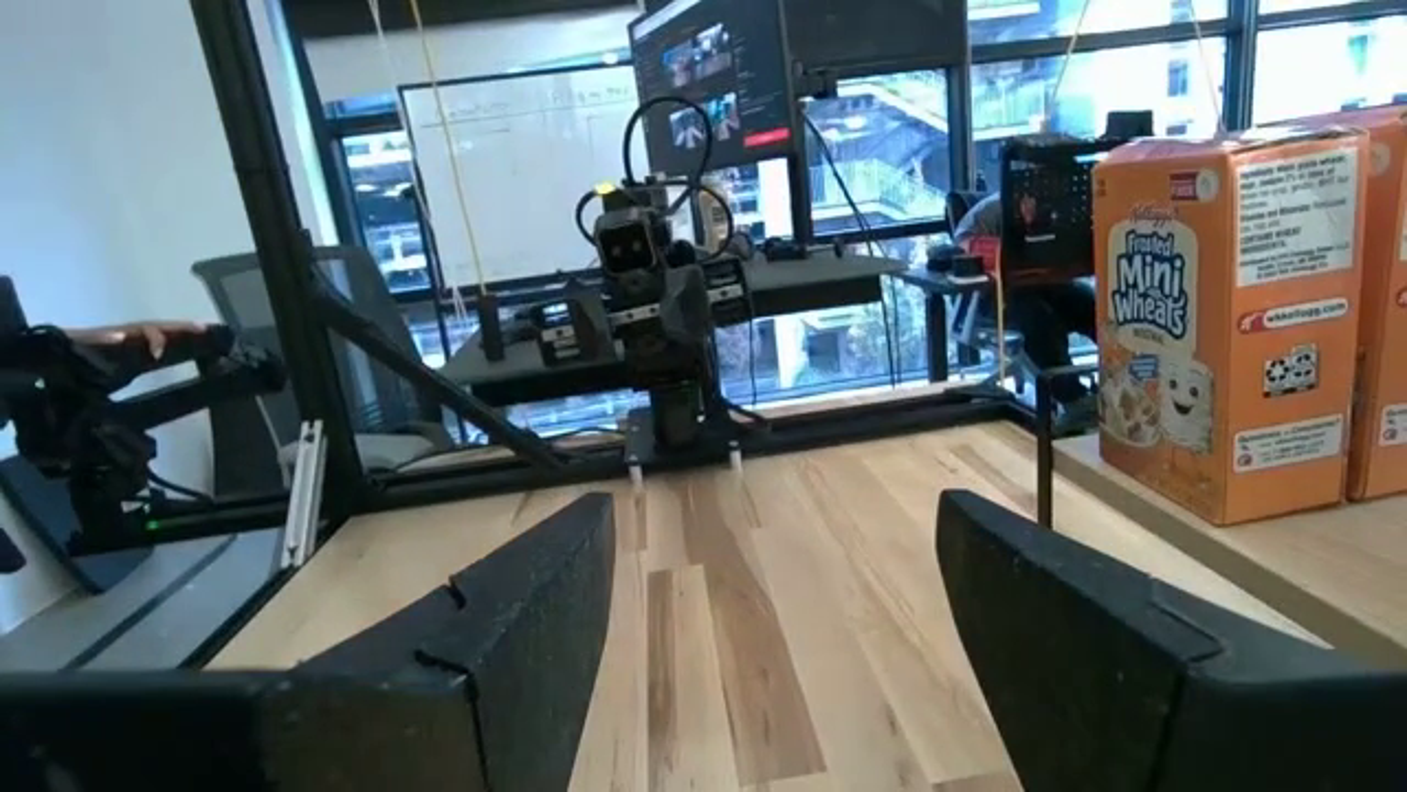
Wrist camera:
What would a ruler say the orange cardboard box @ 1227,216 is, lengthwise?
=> Probably 4.8 inches.
